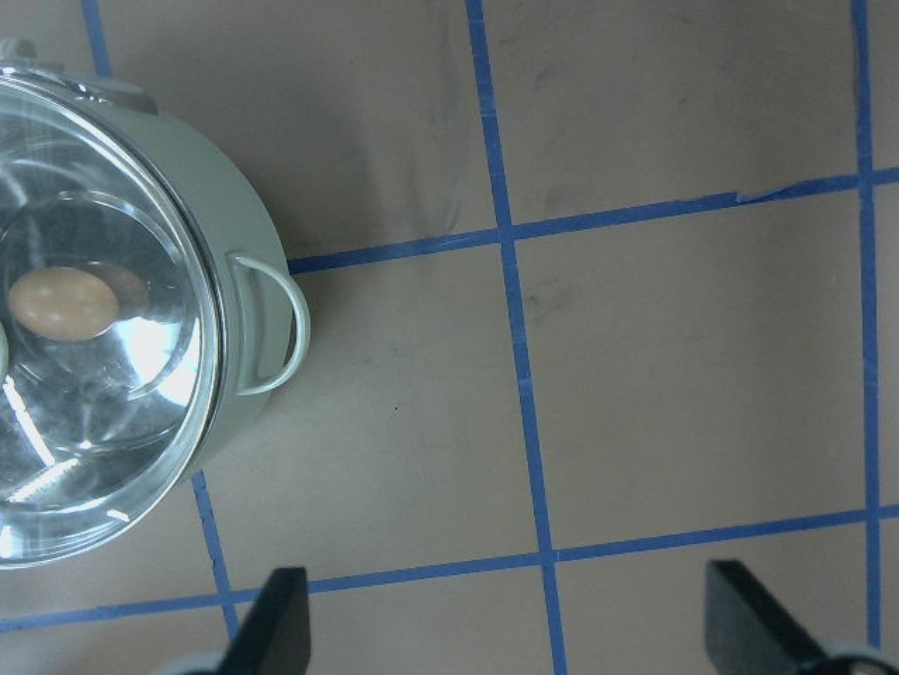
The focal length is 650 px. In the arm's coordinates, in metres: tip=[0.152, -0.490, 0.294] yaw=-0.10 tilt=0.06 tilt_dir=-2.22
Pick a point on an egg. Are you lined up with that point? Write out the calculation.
Egg: pixel (61, 303)
Going straight down, the gripper lands at: (484, 361)
Offset right in the image: about -0.242 m
Offset up in the image: about 0.052 m
Image right, in the arm's axes = (cos(yaw), sin(yaw)) = (cos(-0.10), sin(-0.10)) = (0.995, -0.100)
Image up, in the arm's axes = (-sin(yaw), cos(yaw)) = (0.100, 0.995)
Move = offset right * image right + offset up * image up = -0.242 * (0.995, -0.100) + 0.052 * (0.100, 0.995) = (-0.236, 0.076) m
New position = tip + move = (0.152, -0.490) + (-0.236, 0.076) = (-0.084, -0.414) m
Length of the move = sqrt((-0.236)^2 + 0.076^2) = 0.248 m
Lined up (within 0.02 m)? 0.248 >= 0.02, so no
